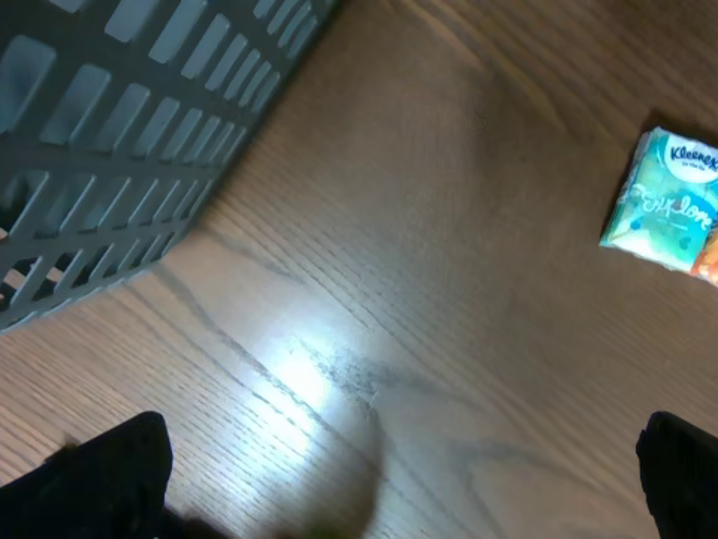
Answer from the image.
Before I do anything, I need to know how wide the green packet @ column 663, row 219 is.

0.055 m

